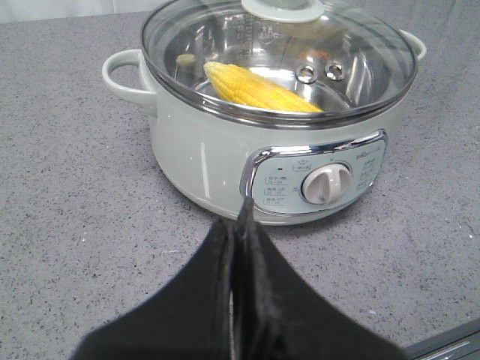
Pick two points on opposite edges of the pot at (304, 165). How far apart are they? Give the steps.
Actual size ≈ 23.9 cm
Edge pixels: (121, 51), (386, 146)
Size in the image = √((386 - 121)² + (146 - 51)²) = 282 px
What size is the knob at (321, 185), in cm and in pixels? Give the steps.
Actual size ≈ 3.9 cm
Edge pixels: (303, 192), (350, 176)
Size in the image = √((350 - 303)² + (192 - 176)²) = 50 px
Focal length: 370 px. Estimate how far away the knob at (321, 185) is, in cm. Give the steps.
Distance = focal length · actual size / size in the image = 370 · 3.9 / 50 = 28.9 cm
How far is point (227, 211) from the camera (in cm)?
31.7
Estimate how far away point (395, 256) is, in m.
0.335
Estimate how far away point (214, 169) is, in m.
0.289
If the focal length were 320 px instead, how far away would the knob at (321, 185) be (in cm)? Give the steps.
Distance = focal length · actual size / size in the image = 320 · 3.9 / 50 = 25.0 cm
